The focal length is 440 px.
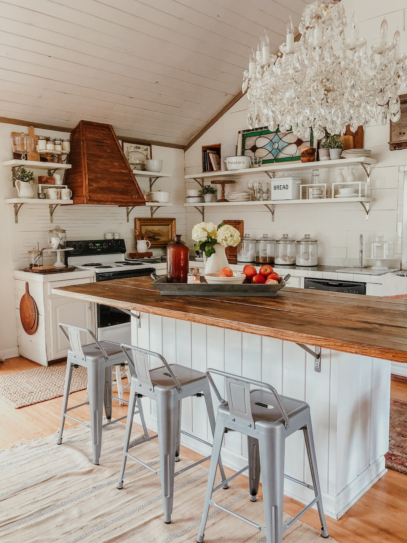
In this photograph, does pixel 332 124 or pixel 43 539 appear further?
pixel 332 124

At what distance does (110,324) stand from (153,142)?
7.98 ft

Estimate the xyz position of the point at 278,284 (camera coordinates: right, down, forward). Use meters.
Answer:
(0.38, 0.07, 2.24)

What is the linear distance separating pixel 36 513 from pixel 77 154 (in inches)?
135

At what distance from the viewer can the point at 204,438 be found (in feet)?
8.48

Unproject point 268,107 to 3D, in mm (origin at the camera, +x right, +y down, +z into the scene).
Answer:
(363, -914, 2436)

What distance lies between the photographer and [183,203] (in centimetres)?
605

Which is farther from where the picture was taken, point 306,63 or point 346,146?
point 346,146

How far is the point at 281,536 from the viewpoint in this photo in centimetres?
164

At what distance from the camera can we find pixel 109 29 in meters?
3.67

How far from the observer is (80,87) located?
4.21 m

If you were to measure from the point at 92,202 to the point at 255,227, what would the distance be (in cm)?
195

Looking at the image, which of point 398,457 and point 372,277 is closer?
point 398,457

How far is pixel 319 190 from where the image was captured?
4.38 metres

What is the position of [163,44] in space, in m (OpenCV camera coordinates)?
(-0.37, -2.11, 4.07)

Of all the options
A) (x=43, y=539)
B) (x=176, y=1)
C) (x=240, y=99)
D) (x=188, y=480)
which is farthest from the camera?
(x=240, y=99)

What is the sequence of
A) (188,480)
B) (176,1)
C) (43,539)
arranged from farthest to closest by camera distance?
1. (176,1)
2. (188,480)
3. (43,539)

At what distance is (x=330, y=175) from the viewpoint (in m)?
4.53

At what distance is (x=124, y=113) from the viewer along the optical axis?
485 centimetres

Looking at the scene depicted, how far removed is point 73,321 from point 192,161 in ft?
9.09

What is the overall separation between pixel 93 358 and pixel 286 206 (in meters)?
3.13

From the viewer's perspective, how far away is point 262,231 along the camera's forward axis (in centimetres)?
520

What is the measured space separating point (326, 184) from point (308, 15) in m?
2.40
